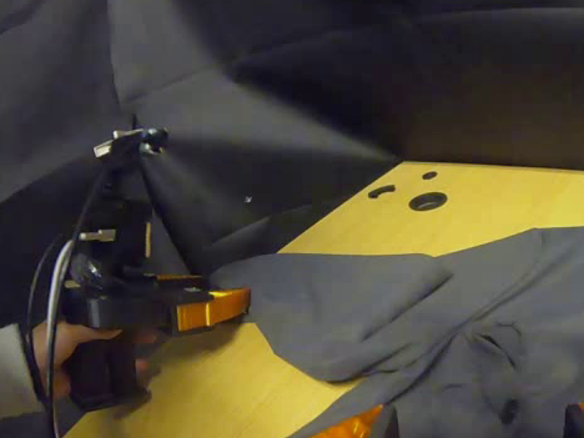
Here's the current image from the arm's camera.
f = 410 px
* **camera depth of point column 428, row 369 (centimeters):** 25
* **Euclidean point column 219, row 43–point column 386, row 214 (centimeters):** 49
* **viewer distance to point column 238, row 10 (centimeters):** 61
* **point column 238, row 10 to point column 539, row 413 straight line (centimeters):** 74
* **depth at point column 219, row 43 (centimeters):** 70
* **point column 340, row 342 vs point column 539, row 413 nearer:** point column 539, row 413
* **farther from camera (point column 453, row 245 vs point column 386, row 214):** point column 386, row 214
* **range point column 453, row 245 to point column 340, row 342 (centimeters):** 20
